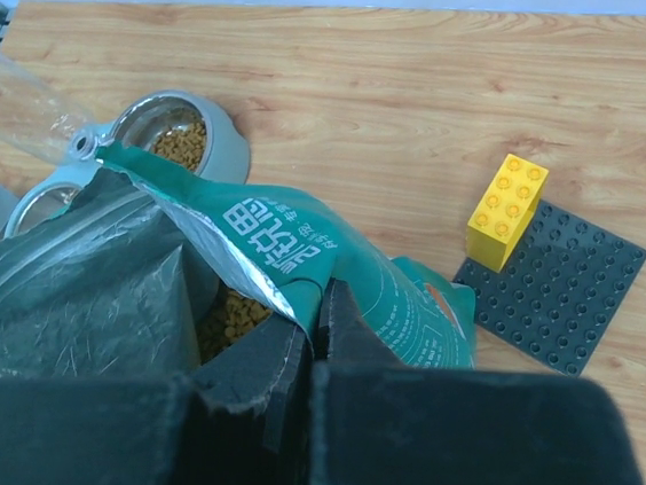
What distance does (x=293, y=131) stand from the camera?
1.789 feet

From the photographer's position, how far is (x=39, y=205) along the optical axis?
55.6 cm

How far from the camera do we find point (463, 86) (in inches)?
19.72

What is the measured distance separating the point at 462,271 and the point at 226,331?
0.763 feet

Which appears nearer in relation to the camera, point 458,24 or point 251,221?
point 251,221

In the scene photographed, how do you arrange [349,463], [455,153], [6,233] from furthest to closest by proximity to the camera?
1. [6,233]
2. [455,153]
3. [349,463]

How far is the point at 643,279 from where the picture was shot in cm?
41.1

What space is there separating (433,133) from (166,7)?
1.334 feet

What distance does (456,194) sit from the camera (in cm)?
47.6

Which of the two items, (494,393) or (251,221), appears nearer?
(494,393)

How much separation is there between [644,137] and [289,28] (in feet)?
1.305

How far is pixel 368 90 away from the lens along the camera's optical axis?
532 millimetres

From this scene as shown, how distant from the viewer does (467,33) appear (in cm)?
51.4

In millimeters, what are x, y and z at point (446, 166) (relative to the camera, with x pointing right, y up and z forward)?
(123, 75, 485)

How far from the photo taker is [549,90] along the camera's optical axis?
0.474 meters

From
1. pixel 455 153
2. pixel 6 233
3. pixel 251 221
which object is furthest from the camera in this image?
pixel 6 233

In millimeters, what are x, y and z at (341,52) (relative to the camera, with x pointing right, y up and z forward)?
(22, 216, 553)

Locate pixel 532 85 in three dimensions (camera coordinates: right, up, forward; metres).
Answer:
(0.209, 0.157, 0.481)

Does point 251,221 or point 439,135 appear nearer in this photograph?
point 251,221

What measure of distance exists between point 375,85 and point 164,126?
243 mm

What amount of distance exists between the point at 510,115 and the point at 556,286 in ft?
0.572

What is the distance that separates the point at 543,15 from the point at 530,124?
4.88 inches

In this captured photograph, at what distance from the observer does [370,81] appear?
533mm
